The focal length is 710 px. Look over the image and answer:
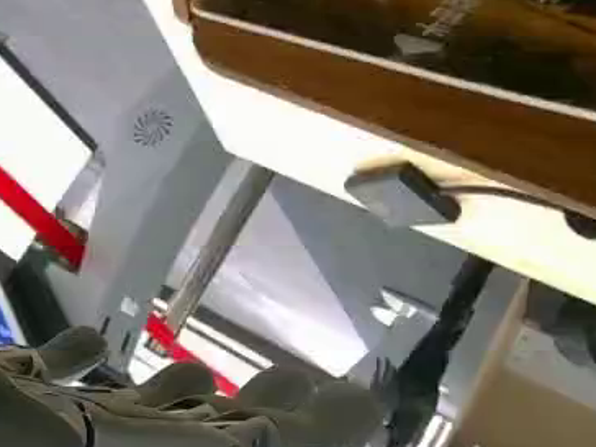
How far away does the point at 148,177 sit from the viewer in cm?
143.5

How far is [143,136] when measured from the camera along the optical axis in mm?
1482

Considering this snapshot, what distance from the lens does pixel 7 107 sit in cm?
336.5

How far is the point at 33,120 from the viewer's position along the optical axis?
11.634 feet

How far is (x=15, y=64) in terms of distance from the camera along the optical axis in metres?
3.334
